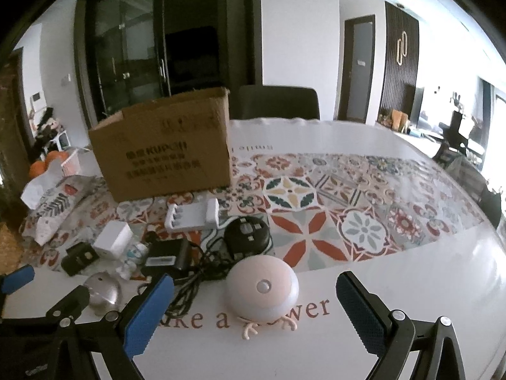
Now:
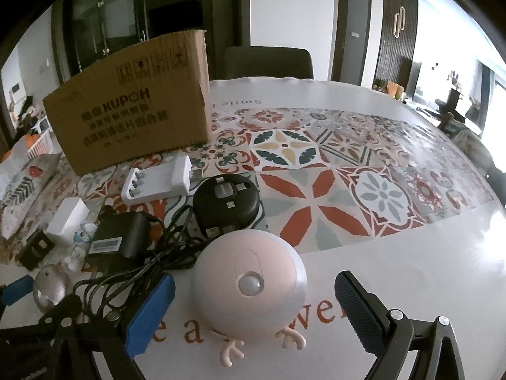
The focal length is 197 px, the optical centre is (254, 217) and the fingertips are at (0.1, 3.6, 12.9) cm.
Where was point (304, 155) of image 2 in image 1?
[304, 200]
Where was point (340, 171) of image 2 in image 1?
[331, 212]
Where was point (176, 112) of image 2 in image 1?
[207, 163]
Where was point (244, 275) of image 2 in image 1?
[260, 281]
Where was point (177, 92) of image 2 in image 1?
[208, 147]
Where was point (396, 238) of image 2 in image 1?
[371, 262]
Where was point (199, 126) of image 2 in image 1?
[225, 175]
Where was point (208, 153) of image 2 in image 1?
[231, 196]
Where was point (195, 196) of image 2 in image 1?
[225, 231]
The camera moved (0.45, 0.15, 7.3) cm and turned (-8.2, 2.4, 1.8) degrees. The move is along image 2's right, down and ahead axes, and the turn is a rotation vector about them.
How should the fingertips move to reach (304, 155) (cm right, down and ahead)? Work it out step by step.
In image 1: (304, 200)
Lens distortion: too large to triangulate
Estimated depth ≈ 22.1 cm
Right of the camera ≈ 6.0 cm
Down from the camera ≈ -7.3 cm
Offset = (right, down, depth) − fingertips = (6.0, -7.3, 22.1) − (0.1, 3.6, 12.9) = (5.9, -10.9, 9.2) cm
If I closed now, would that point be between the fingertips? no
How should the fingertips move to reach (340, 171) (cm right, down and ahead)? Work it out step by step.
In image 1: (331, 212)
Lens distortion: too large to triangulate
Estimated depth ≈ 20.4 cm
Right of the camera ≈ 9.7 cm
Down from the camera ≈ -5.1 cm
Offset = (right, down, depth) − fingertips = (9.7, -5.1, 20.4) − (0.1, 3.6, 12.9) = (9.6, -8.7, 7.5) cm
If I closed now, would that point be between the fingertips? no
